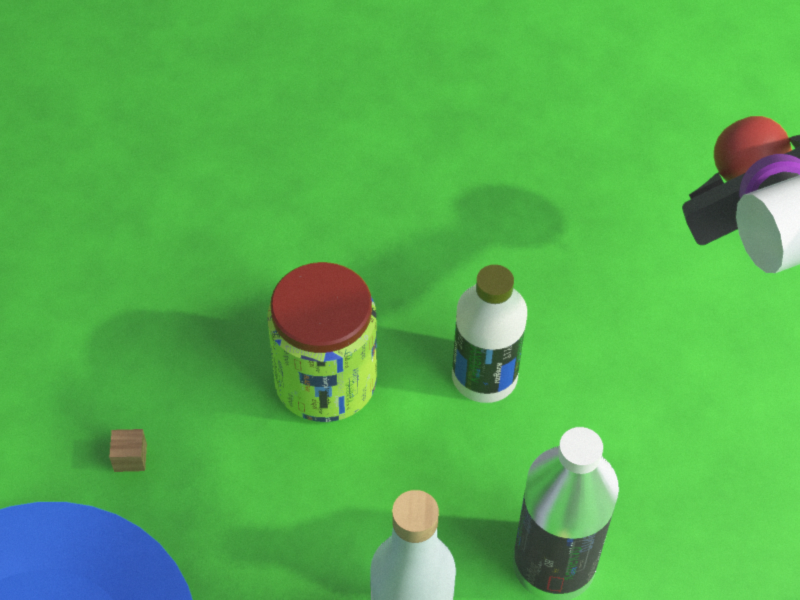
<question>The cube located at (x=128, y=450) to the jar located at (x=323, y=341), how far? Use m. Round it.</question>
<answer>Roughly 0.2m in a straight line.</answer>
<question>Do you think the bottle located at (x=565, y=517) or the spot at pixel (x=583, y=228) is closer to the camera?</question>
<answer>The closer one is the bottle located at (x=565, y=517).</answer>
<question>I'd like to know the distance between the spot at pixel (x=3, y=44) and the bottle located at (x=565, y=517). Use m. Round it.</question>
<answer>roughly 0.8m</answer>
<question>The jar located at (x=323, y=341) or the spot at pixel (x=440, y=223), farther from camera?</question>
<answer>The spot at pixel (x=440, y=223) is more distant.</answer>
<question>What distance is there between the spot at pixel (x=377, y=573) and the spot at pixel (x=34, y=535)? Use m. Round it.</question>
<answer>~0.3m</answer>
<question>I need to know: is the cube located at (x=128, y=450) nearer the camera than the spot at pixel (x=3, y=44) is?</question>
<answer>yes</answer>
